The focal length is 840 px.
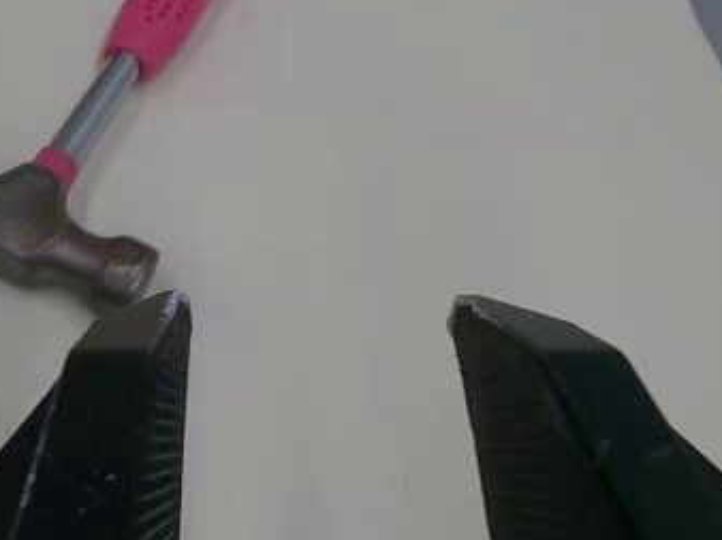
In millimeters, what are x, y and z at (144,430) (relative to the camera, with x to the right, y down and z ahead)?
(-18, 13, 68)

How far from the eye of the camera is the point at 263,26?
0.274 meters

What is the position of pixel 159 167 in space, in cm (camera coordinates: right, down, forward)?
(-5.6, -2.8, 22.5)

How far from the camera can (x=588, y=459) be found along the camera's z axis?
0.068 meters

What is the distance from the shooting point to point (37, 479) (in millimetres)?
64

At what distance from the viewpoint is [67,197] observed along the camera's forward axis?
8.14 inches

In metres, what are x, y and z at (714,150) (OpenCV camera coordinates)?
(0.136, -0.046, 0.338)

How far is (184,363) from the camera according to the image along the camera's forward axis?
10.5 centimetres

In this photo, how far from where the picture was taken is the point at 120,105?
0.225m

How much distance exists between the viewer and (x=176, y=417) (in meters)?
0.088

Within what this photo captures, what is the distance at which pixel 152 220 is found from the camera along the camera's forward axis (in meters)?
0.214

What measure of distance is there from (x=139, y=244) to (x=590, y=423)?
5.60 inches

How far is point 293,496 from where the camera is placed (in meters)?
0.188
